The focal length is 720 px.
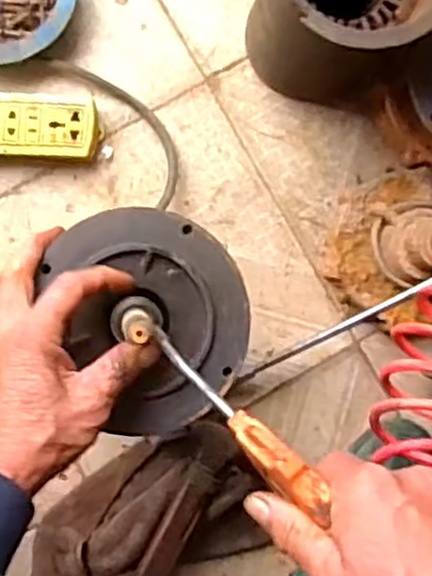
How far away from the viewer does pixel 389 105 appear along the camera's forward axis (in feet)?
2.239

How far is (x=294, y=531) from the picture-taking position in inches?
13.89

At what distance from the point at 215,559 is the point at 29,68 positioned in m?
0.533

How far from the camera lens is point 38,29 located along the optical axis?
696 millimetres

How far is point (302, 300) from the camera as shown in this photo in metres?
0.743

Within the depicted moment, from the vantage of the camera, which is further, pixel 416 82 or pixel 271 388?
pixel 271 388

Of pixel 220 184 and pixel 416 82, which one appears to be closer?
pixel 416 82

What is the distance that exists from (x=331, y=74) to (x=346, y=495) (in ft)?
1.566

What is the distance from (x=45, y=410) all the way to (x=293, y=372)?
1.240 feet

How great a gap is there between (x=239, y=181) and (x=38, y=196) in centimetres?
20.6

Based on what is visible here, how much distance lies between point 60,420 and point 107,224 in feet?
0.466

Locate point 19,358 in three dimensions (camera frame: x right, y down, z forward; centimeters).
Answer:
(-11.4, 4.0, 40.3)

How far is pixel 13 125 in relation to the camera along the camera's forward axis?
0.684 meters

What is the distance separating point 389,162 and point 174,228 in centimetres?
35.9

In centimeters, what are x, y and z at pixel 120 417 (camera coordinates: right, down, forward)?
(-6.3, 8.3, 45.9)

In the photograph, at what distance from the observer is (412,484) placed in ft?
1.122

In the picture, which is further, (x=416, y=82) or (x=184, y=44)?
(x=184, y=44)

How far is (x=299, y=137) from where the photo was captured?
0.748 meters

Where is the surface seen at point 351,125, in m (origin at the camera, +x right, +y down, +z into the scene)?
(0.137, -0.169, 0.754)

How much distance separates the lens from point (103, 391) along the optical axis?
42.5 centimetres

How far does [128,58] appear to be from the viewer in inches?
28.61
